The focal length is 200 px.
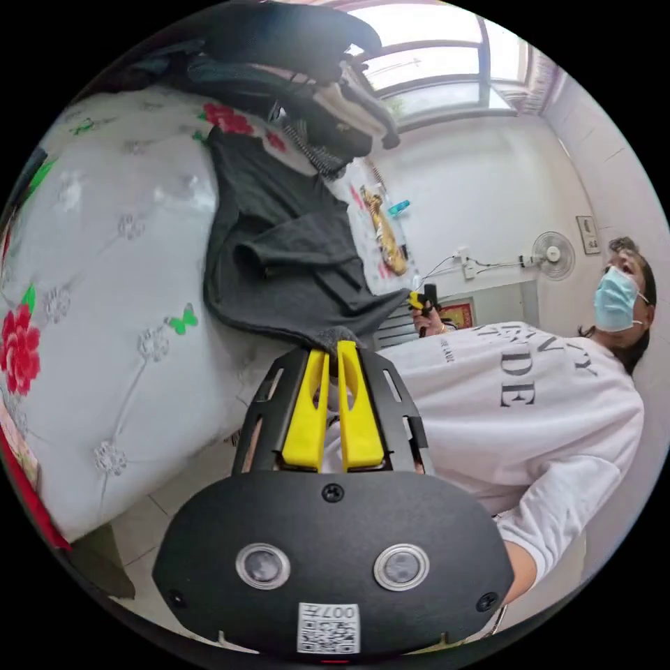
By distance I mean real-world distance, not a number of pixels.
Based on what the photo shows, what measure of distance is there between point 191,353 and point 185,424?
0.242 ft

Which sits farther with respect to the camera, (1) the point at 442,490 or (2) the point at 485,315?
(2) the point at 485,315

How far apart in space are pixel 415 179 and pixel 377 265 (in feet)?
5.103

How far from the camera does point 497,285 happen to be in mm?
1493

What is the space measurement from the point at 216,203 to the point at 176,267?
12.3 centimetres

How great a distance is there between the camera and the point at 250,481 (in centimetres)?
4.6

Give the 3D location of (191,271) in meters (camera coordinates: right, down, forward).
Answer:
(-0.168, -0.079, 0.181)

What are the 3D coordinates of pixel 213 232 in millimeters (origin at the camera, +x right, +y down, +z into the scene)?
(-161, -139, 201)

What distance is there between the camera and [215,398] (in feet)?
0.609

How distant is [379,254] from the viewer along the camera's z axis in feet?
2.995

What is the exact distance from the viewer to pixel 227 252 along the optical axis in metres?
0.221

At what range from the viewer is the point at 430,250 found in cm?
173.6

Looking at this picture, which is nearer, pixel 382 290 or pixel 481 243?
pixel 382 290

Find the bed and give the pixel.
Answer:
(105,280)

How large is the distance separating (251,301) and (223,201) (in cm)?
15.5

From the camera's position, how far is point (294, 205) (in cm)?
34.2

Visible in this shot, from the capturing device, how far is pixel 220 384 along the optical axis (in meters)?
0.195

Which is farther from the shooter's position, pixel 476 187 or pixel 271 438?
pixel 476 187
